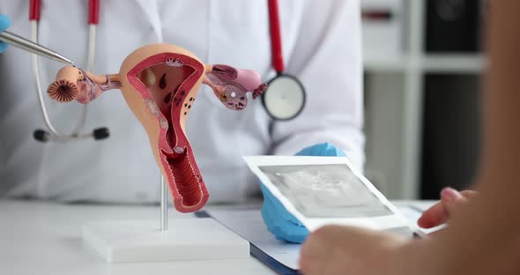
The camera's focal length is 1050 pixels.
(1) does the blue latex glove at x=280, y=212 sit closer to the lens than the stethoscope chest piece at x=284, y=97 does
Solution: yes
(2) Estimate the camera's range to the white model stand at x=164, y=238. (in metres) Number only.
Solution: 0.801
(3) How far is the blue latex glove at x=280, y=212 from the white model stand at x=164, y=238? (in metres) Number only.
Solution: 0.095
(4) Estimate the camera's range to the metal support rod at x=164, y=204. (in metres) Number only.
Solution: 0.835
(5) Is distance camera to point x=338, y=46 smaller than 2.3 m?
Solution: yes
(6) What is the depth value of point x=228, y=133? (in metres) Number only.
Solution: 1.089
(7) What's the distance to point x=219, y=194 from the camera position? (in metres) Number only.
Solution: 1.089
